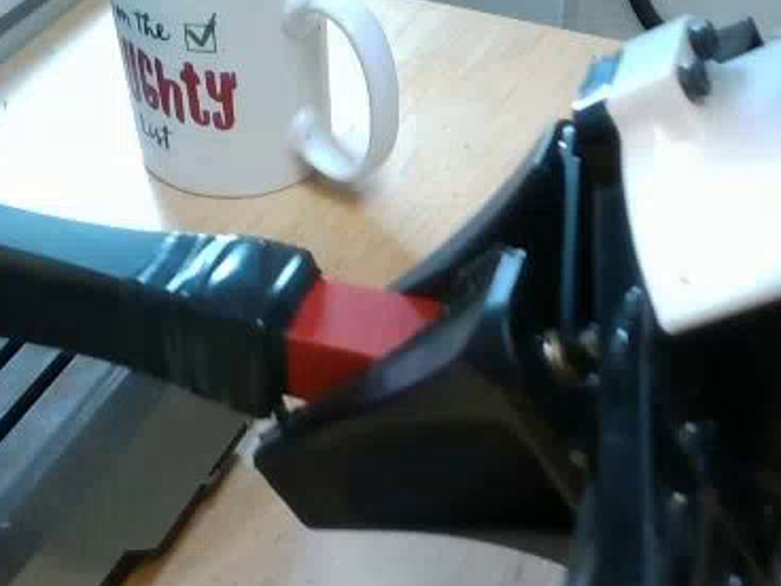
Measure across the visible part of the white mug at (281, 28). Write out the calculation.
True size ≈ 9.9 cm
Edge pixels: (123, 59), (369, 12)
Apparent size = sqrt((369 - 123)^2 + (59 - 12)^2) = 250 px
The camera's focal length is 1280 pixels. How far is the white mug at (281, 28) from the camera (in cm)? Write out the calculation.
Distance = focal length * true size / apparent size = 1280 * 9.9 / 250 = 50.7 cm
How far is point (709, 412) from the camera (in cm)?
19.0
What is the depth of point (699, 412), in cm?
18.7
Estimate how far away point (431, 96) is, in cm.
58.2
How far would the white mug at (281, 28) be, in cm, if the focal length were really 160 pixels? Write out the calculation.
Distance = focal length * true size / apparent size = 160 * 9.9 / 250 = 6.3 cm
